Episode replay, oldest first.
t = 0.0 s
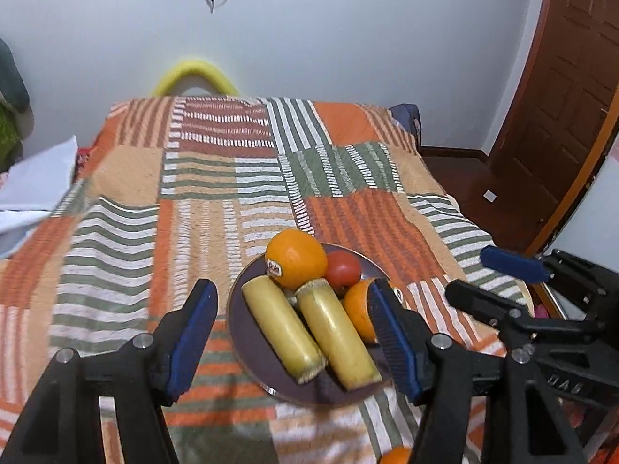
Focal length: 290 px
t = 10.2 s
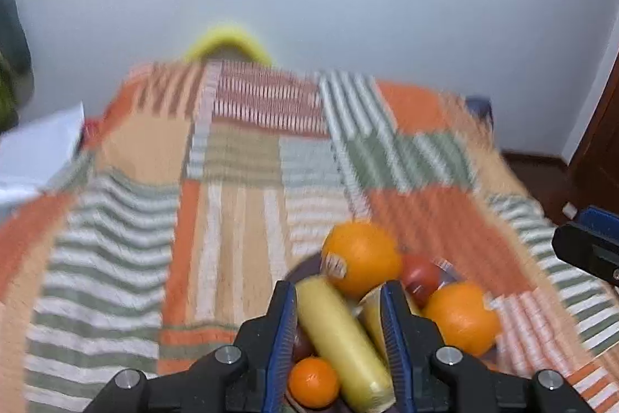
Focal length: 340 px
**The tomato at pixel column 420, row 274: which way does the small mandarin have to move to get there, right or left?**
right

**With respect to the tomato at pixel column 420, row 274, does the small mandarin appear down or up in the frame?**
down

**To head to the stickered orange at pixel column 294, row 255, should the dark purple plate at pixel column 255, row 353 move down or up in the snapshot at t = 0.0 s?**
up

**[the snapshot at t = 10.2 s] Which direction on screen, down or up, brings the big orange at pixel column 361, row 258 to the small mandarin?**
down

